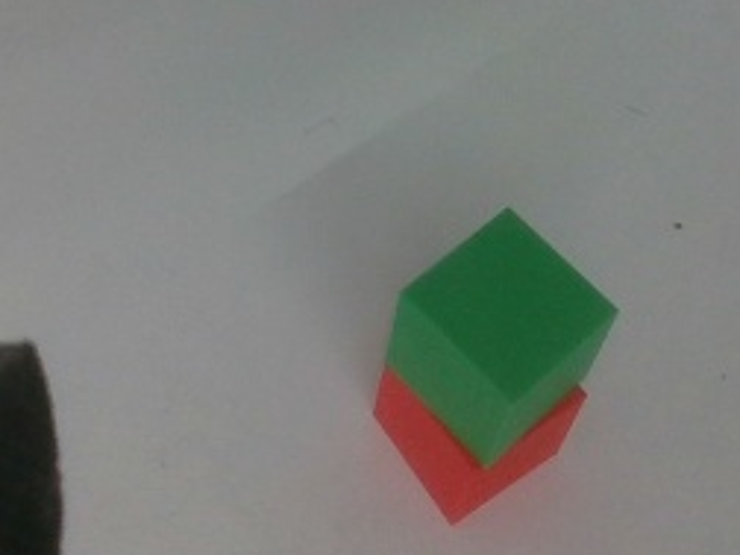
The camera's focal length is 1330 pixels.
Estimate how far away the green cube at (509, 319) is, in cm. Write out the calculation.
Physical size ≈ 6.5 cm
Edges: (424, 399), (568, 264)
Apparent size = √((568 - 424)² + (399 - 264)²) = 197 px
Distance = focal length · physical size / apparent size = 1330 · 6.5 / 197 = 43.9 cm
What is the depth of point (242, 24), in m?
0.606
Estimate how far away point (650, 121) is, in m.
0.594
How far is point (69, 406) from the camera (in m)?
0.485
